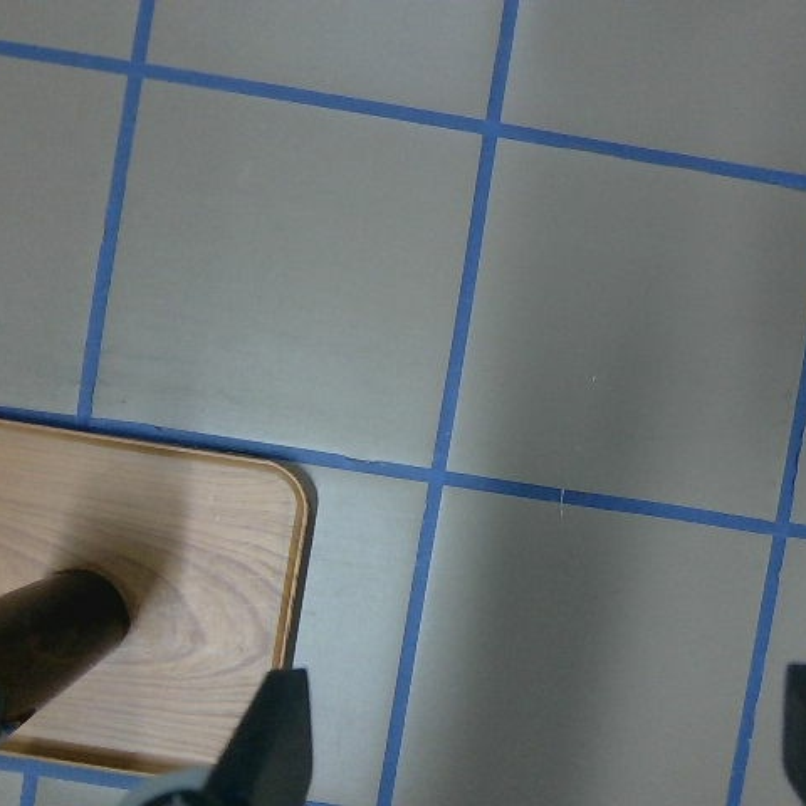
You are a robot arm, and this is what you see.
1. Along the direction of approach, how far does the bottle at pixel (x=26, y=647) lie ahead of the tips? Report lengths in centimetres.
24.6 cm
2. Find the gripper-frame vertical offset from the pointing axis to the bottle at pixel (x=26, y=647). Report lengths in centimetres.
Down: 9.8 cm
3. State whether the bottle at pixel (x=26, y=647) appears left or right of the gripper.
Left
